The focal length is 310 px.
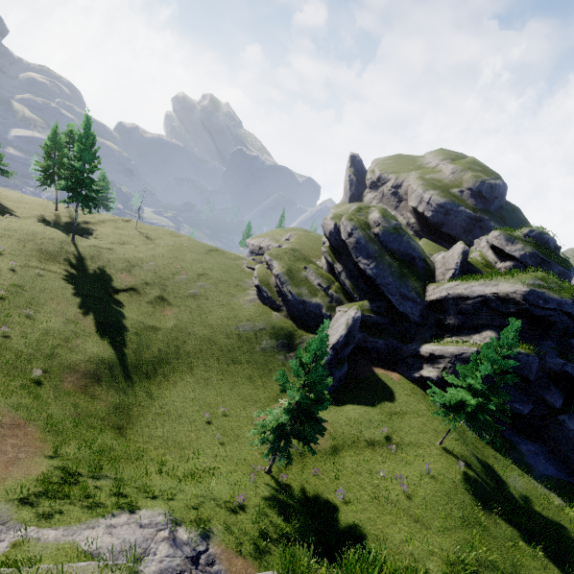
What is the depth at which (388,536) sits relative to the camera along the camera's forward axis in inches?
655

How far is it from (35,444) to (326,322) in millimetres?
16060

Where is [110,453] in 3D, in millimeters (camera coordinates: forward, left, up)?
(16653, 9840, -9307)

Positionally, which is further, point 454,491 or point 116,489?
point 454,491

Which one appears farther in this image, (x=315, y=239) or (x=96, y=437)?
(x=315, y=239)

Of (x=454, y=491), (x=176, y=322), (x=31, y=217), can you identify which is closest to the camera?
(x=454, y=491)

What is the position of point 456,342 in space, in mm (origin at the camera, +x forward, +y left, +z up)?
(27530, -14999, -4931)

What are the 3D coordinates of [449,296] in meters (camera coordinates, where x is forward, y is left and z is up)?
(29.35, -15.30, -0.90)

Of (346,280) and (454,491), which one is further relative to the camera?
(346,280)

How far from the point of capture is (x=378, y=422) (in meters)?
25.2

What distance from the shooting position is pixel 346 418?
85.1 feet

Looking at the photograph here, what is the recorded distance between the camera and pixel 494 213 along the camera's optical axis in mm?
54008

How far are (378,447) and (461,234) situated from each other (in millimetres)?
42035

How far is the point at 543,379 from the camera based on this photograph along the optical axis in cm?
2543

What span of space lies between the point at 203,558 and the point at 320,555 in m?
5.87

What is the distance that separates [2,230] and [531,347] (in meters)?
51.7

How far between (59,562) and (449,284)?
3207cm

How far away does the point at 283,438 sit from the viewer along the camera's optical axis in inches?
682

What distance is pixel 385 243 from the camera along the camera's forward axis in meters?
35.4

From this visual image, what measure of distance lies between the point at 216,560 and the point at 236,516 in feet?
7.72

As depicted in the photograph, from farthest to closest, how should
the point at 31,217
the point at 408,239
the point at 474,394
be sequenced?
the point at 31,217
the point at 408,239
the point at 474,394

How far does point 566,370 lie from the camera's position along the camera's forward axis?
23.9m

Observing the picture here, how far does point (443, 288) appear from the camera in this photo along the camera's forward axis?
30.4 metres
